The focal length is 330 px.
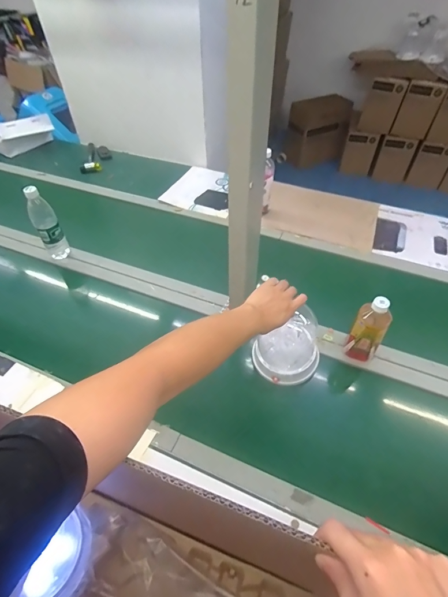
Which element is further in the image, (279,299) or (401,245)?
(401,245)

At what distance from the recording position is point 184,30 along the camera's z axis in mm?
1194

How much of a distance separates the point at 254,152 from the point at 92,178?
1.136 metres

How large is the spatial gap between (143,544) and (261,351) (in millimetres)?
416

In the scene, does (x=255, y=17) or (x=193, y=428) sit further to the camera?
(x=193, y=428)

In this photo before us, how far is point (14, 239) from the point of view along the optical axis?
1.142 meters

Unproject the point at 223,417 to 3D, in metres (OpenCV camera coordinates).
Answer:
(-0.001, 0.299, 0.817)

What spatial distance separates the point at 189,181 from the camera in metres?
1.322

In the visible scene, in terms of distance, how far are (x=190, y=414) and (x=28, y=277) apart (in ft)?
3.440

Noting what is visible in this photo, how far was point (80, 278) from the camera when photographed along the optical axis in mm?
1114

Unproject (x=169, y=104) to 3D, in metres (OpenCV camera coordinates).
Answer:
(-0.235, -0.835, 1.402)

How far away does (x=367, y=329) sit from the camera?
69.1cm

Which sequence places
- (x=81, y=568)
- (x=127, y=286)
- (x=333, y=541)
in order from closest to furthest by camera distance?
1. (x=333, y=541)
2. (x=81, y=568)
3. (x=127, y=286)

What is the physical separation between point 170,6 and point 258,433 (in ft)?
4.620

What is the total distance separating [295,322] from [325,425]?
0.947 ft

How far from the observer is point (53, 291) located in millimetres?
1476

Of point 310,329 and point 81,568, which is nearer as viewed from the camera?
point 81,568

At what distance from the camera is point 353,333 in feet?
2.383

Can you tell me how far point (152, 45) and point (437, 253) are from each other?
1.238 meters

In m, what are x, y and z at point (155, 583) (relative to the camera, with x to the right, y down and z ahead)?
(-0.105, 0.435, 0.498)

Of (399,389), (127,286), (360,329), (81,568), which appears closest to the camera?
(81,568)

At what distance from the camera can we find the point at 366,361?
774mm

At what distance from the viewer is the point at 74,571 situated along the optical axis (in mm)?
485
